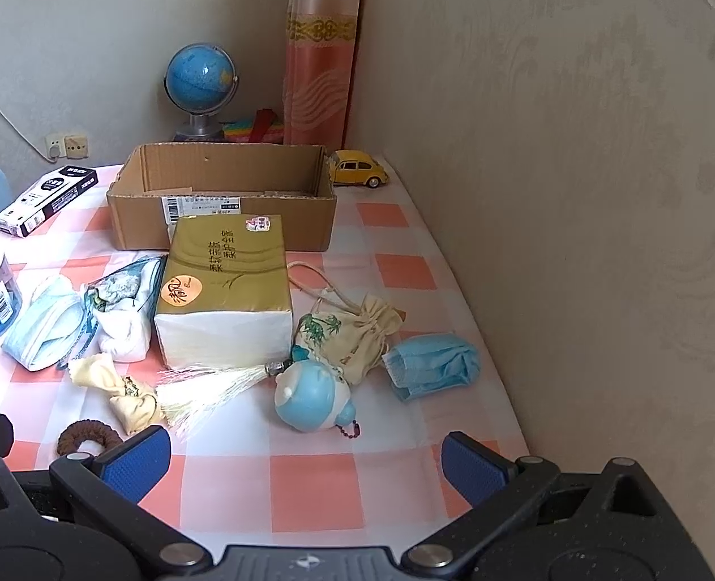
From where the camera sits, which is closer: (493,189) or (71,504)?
(71,504)

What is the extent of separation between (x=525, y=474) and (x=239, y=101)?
1415 millimetres

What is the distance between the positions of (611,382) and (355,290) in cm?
24.5

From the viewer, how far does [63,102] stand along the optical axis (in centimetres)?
107.5

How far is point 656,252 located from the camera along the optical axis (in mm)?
198

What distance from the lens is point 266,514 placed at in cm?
22.4

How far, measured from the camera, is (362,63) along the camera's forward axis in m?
0.844

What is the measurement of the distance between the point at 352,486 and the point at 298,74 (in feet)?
2.922

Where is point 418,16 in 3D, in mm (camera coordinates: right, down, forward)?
(100, -405, 523)

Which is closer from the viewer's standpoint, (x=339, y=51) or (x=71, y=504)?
(x=71, y=504)

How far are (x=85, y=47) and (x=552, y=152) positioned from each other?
140.3 centimetres

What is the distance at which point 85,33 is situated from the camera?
0.954m

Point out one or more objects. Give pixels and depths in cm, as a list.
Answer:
- drawstring pouch (356, 338): 32.4 cm
- wall (577, 230): 26.8 cm
- blue toy (314, 397): 25.3 cm
- yellow toy car (358, 168): 56.5 cm

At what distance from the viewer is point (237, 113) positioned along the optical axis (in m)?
1.284

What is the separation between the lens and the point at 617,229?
0.755ft

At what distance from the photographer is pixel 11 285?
29.8 centimetres

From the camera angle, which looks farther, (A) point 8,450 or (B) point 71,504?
(A) point 8,450

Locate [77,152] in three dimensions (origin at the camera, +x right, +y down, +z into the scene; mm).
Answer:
(-973, -528, 1209)
